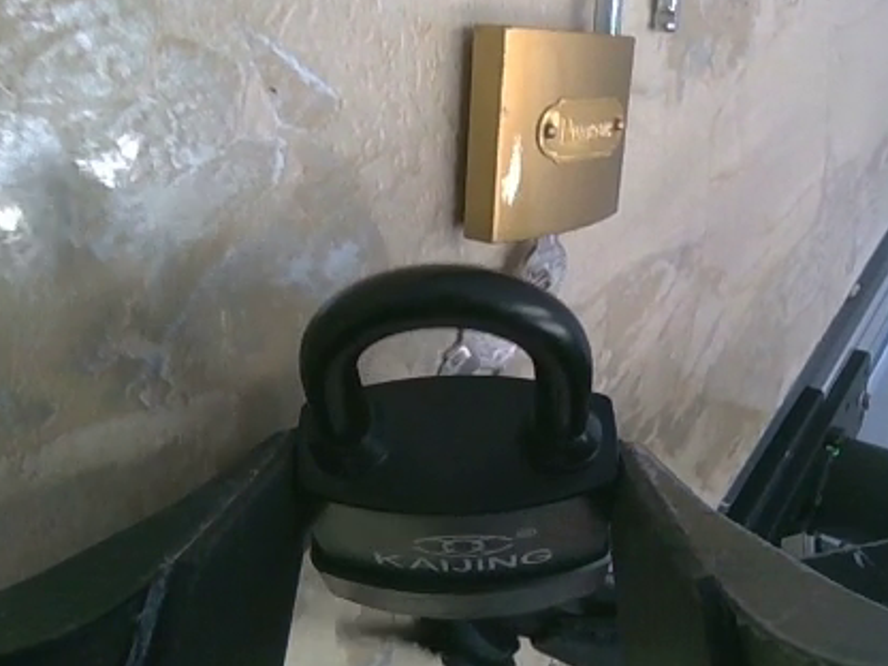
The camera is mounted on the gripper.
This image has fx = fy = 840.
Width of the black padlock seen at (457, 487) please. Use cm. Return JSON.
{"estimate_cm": 5.2}
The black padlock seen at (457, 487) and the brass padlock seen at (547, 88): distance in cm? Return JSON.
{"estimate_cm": 9.1}
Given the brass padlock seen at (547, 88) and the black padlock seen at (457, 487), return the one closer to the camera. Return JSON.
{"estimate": "black padlock"}
